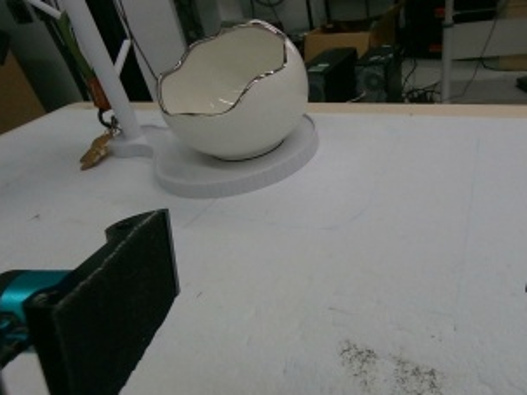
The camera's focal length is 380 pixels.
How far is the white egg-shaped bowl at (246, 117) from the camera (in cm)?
31.9
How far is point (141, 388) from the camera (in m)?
0.19
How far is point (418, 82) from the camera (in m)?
2.17
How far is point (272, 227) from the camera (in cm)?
28.0
